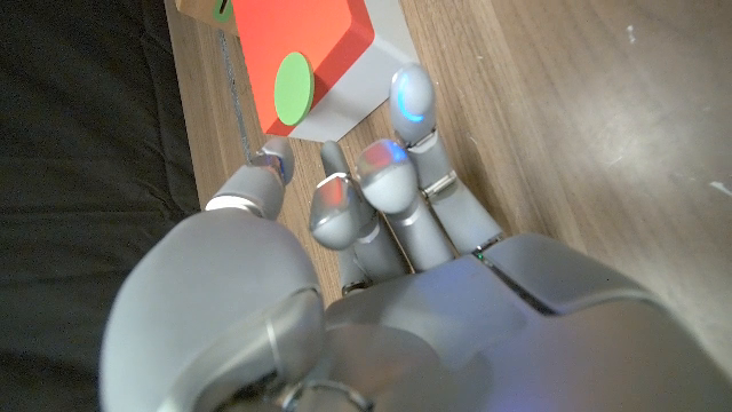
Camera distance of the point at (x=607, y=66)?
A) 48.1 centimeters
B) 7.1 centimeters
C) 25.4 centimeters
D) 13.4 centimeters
D)
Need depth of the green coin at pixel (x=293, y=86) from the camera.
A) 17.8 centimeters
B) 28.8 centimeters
A)
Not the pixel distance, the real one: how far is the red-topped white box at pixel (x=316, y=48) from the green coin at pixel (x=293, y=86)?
2.7 centimeters
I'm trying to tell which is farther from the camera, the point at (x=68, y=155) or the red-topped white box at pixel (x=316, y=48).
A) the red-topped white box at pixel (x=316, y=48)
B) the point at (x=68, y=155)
B)
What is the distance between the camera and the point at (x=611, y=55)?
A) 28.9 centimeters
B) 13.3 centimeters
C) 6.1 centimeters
B)
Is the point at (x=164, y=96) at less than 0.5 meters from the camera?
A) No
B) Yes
A)
